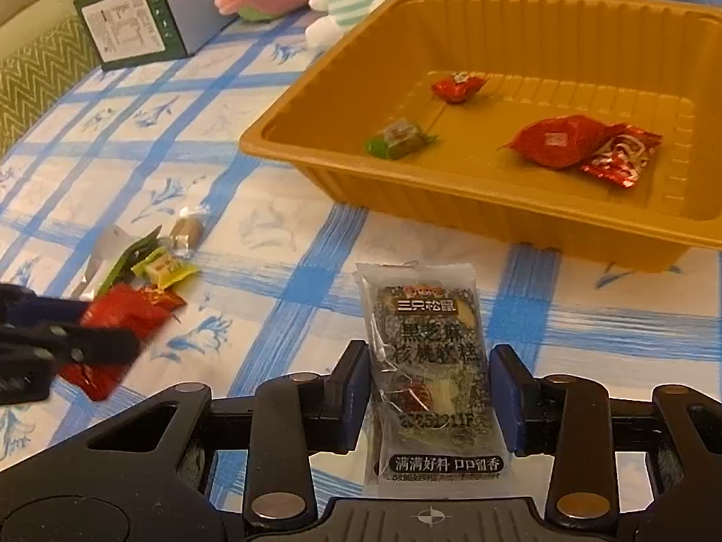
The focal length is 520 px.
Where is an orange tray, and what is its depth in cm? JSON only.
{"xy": [665, 68], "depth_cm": 33.3}
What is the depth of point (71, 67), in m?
1.13
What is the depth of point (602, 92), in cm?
36.1
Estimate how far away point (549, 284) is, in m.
0.27
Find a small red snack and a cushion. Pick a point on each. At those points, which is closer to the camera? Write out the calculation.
Small red snack: at (556, 140), depth: about 29.7 cm
Cushion: at (12, 93), depth: about 101.2 cm
Depths: 29.7 < 101.2
Closer: small red snack
